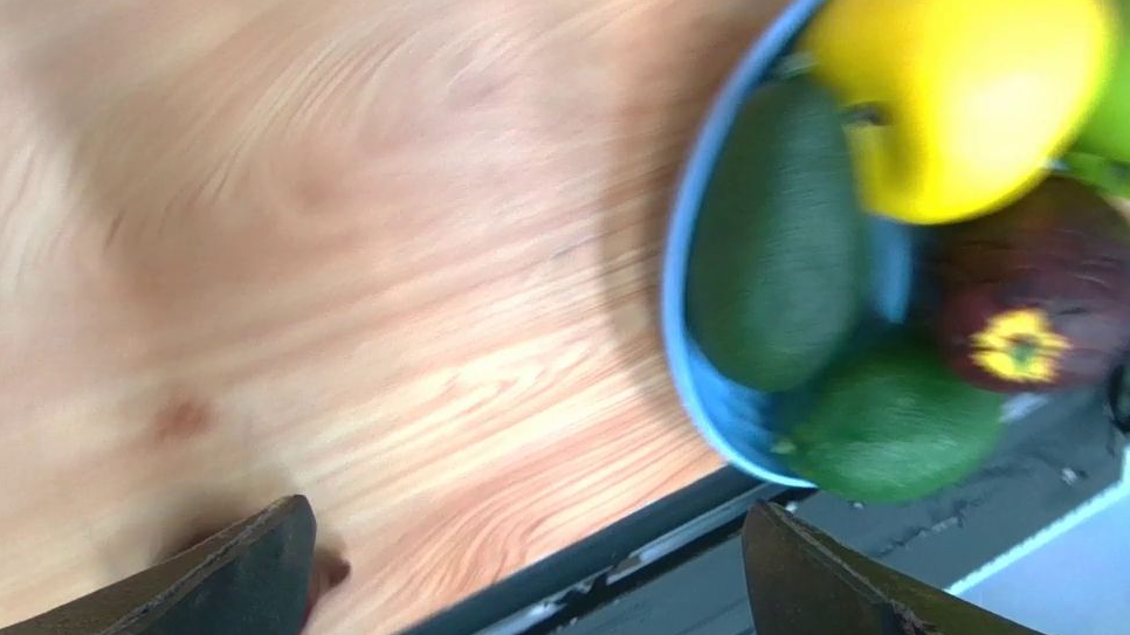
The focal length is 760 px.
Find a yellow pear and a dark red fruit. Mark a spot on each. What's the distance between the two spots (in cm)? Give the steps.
Yellow pear: at (960, 73), depth ≈ 18.7 cm
Dark red fruit: at (1039, 266), depth ≈ 21.8 cm
Offset across the image ≈ 5.8 cm
Depth offset = 21.8 - 18.7 = 3.1 cm
Total distance = √(offset across the image² + depth offset²) = √(5.8² + 3.1²) = 6.6 cm
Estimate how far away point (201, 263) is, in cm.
20.7
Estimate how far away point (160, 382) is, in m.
0.217
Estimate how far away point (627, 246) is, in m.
0.256
